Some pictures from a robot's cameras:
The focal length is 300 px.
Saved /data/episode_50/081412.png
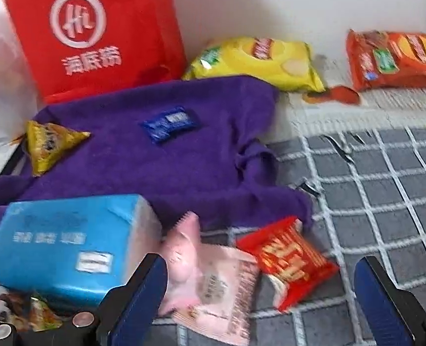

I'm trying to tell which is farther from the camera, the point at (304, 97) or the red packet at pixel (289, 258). the point at (304, 97)
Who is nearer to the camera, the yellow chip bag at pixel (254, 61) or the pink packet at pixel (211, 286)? the pink packet
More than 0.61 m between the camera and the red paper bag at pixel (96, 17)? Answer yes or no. no
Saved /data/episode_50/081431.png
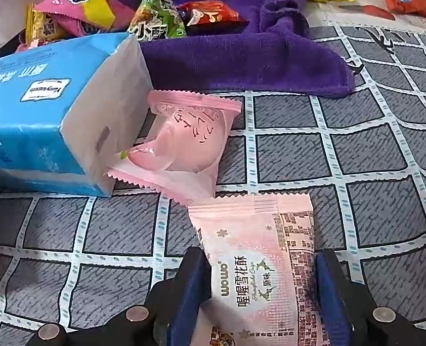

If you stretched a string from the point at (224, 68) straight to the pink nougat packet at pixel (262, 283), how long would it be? approx. 0.140 m
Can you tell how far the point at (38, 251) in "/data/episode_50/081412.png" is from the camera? approx. 0.205 m
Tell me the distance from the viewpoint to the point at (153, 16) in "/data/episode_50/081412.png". approx. 0.332 m
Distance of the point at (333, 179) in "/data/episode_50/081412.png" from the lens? approx. 0.273 m
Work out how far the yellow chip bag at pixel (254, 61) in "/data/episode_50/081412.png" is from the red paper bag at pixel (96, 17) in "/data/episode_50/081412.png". approx. 0.223 m
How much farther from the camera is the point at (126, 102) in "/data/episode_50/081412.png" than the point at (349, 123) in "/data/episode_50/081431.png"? 0.243 m
